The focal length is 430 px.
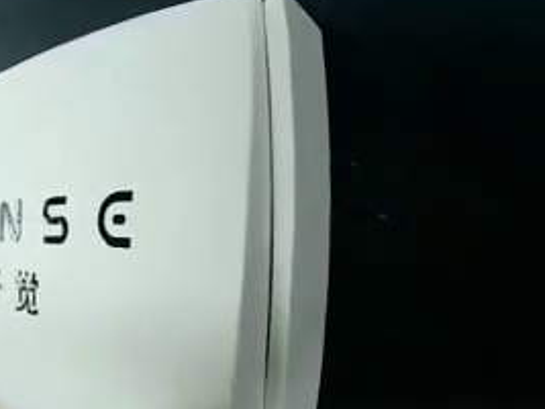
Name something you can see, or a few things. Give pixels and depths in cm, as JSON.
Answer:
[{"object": "lid", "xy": [125, 183], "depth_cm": 10.3}]

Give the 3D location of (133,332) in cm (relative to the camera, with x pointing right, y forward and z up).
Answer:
(-3.5, 10.1, -3.2)

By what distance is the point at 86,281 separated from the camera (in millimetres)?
108

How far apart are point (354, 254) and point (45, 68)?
115 mm

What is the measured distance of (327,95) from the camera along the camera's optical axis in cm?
13.7

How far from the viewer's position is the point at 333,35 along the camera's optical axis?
13.4cm

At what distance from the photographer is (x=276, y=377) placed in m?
0.099

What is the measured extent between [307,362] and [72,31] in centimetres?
17.1

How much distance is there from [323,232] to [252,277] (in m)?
0.036

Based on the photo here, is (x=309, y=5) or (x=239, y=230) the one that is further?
(x=309, y=5)

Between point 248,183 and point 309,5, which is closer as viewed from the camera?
point 248,183

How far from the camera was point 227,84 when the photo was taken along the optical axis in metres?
0.095

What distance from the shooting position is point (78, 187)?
0.110m

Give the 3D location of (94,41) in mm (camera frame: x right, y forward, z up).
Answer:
(-47, 111, 49)

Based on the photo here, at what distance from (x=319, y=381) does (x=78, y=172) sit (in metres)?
0.107

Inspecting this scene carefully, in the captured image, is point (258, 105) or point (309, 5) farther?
point (309, 5)

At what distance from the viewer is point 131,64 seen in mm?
105

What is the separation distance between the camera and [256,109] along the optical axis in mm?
93
